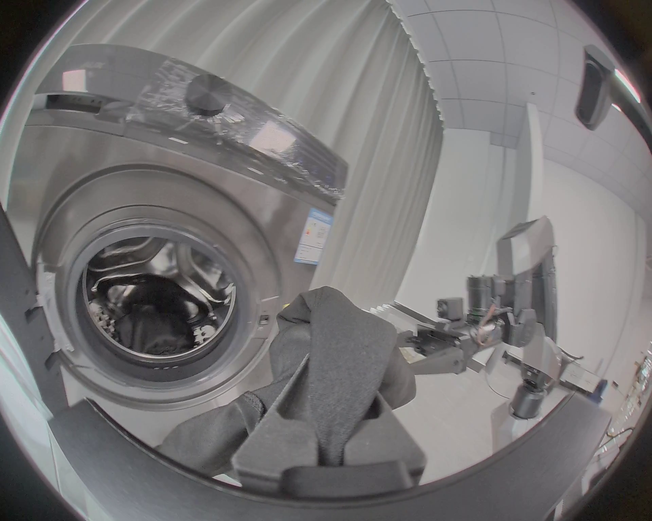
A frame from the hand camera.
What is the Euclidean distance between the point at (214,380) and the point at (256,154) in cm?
around 43.9 cm
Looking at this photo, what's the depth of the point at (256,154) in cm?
around 21.4 cm
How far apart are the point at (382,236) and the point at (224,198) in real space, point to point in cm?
around 139.8 cm
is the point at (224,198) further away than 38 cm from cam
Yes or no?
no
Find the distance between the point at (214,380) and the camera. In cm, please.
around 29.4 cm
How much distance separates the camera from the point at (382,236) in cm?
around 146.1 cm
